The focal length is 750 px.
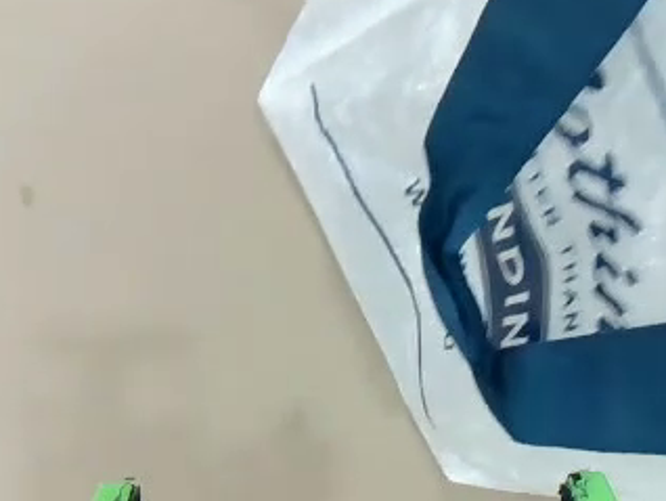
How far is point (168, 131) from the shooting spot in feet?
1.36

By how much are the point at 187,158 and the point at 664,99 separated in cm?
28.7

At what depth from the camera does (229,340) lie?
399 millimetres

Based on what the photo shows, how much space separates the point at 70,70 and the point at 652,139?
34.0 cm

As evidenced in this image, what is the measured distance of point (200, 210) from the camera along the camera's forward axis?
1.344 feet

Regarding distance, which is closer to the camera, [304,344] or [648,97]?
[648,97]

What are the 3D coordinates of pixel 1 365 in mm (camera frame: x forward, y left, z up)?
(388, 185, -59)

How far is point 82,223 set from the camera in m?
0.40

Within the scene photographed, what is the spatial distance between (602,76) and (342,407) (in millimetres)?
251

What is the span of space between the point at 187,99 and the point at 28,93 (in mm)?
96

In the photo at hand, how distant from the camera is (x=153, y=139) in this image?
1.360ft

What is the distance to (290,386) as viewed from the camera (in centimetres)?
39.7

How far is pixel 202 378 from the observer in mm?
395

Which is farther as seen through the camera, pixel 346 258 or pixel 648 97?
pixel 346 258

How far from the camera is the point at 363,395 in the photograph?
400 mm

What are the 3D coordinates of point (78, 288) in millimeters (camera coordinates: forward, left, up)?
(398, 140, -18)

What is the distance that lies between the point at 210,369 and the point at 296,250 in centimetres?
7.9

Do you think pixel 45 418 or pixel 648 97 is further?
pixel 45 418

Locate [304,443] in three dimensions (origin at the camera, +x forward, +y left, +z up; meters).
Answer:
(0.393, 0.016, -0.102)

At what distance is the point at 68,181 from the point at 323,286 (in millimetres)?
155

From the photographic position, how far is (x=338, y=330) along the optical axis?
404 millimetres
